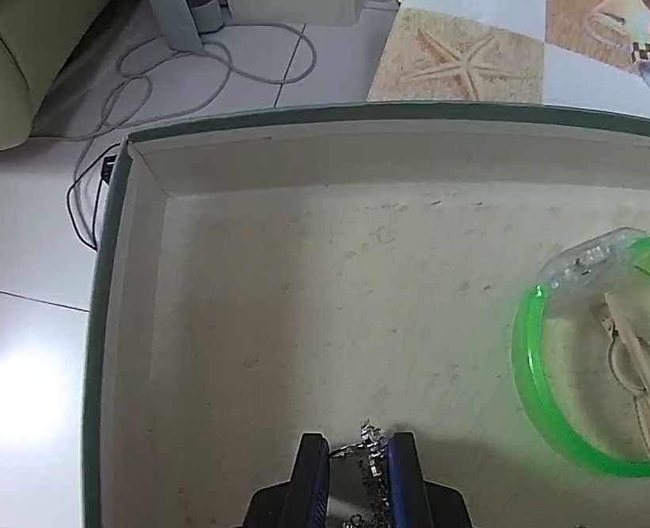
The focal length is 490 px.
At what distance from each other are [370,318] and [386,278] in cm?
1.3

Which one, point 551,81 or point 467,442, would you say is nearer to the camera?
point 467,442

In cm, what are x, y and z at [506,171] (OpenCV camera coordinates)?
(5.9, -3.1, 15.0)

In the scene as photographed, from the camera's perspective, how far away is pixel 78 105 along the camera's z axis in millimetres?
948

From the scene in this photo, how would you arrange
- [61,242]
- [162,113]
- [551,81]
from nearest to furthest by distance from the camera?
[551,81] < [61,242] < [162,113]

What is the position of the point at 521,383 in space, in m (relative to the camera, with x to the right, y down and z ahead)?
(0.054, 0.032, 0.124)

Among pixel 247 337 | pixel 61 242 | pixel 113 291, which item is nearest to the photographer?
pixel 113 291

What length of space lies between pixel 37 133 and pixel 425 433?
1.12 meters

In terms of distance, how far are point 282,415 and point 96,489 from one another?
0.184ft

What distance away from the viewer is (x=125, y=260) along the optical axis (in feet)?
0.42

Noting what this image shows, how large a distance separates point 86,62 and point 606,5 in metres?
1.13

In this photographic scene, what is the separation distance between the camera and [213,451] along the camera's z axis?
0.13 m

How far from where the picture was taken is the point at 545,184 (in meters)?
0.15

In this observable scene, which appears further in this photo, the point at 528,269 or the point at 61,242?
the point at 61,242

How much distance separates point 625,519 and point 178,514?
0.443 feet

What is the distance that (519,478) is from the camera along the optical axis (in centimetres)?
11.9

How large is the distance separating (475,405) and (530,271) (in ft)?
0.15

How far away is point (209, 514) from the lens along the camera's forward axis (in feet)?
0.40

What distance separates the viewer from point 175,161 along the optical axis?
0.468 ft

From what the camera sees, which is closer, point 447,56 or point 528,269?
point 528,269

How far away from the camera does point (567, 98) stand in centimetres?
17.0

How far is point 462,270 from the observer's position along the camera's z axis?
0.14 m

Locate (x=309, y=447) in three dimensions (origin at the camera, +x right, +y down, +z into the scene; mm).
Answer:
(-4, 43, 108)
